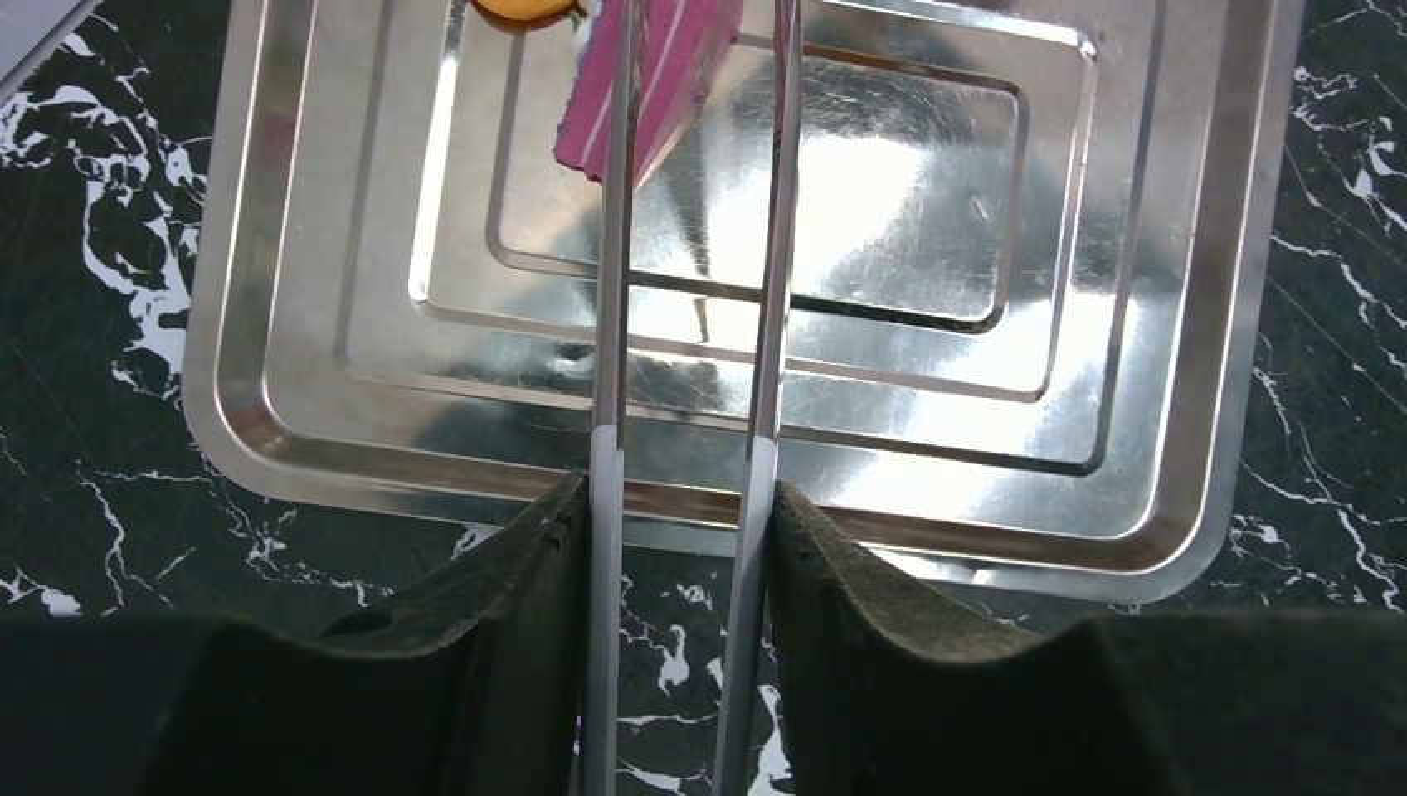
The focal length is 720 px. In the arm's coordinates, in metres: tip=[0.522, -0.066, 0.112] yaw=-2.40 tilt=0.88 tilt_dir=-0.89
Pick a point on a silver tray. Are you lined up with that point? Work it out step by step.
Silver tray: at (1042, 136)
Spot straight below the gripper: (662, 458)
Error right in the picture ≈ 0.132 m
Error up in the picture ≈ 0.112 m
Picture right, in the arm's axes = (cos(yaw), sin(yaw)) = (cos(-2.40), sin(-2.40)) = (-0.737, -0.675)
Picture up, in the arm's axes = (-sin(yaw), cos(yaw)) = (0.675, -0.737)
Move = error right * picture right + error up * picture up = 0.132 * (-0.737, -0.675) + 0.112 * (0.675, -0.737) = (-0.022, -0.172) m
New position = tip + move = (0.522, -0.066) + (-0.022, -0.172) = (0.500, -0.238) m
Length of the move = sqrt((-0.022)^2 + (-0.172)^2) = 0.173 m
Lined up (within 0.02 m)? 0.173 >= 0.02, so no
